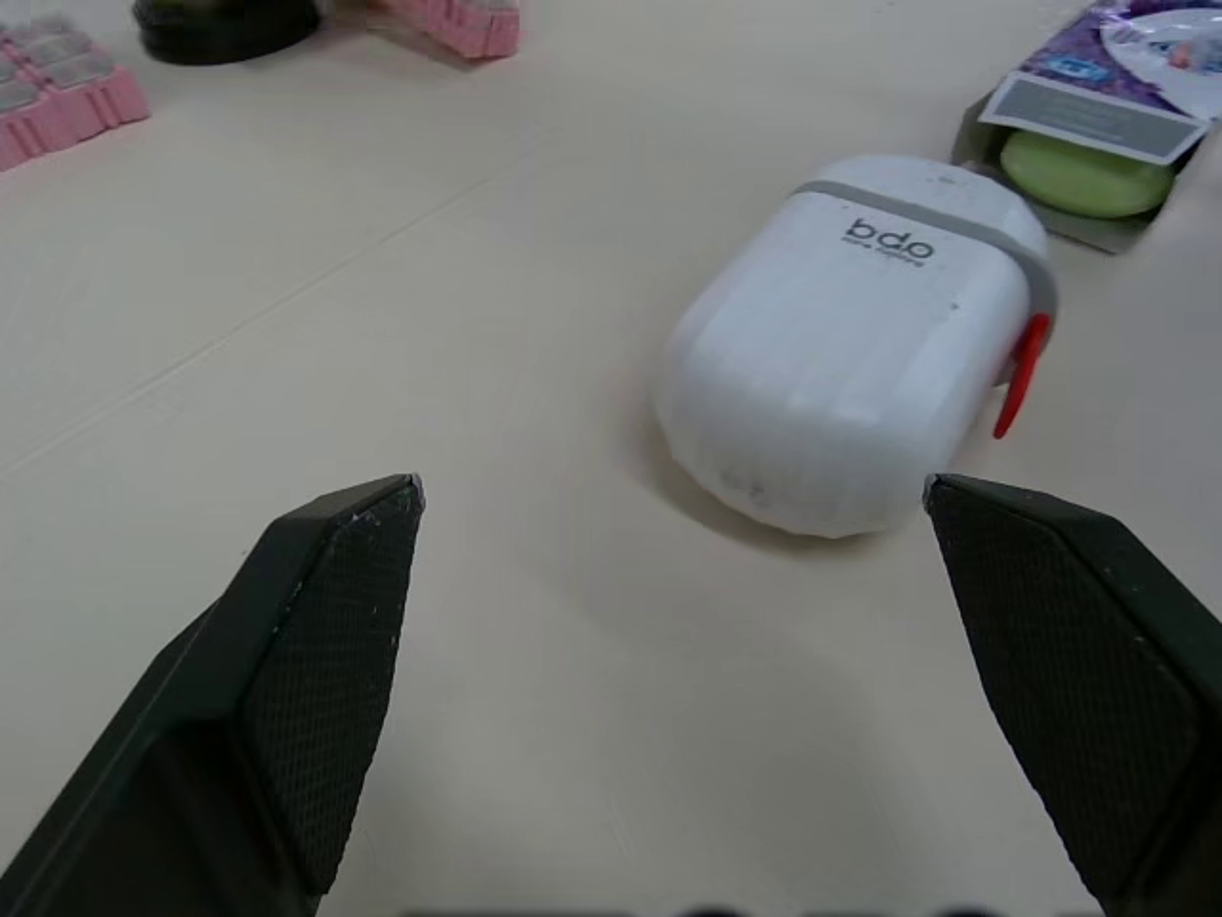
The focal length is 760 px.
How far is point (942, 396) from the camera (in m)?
0.138
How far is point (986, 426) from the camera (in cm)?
18.6
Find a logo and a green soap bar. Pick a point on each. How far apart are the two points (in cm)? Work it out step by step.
Logo: at (863, 234), depth ~ 16.6 cm
Green soap bar: at (1079, 180), depth ~ 22.5 cm
Difference in the image plane ~ 9.1 cm
Depth difference = 22.5 - 16.6 = 5.9 cm
Total distance = sqrt(difference in the image plane**2 + depth difference**2) = sqrt(9.1**2 + 5.9**2) = 10.8 cm
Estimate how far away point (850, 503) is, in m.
0.140
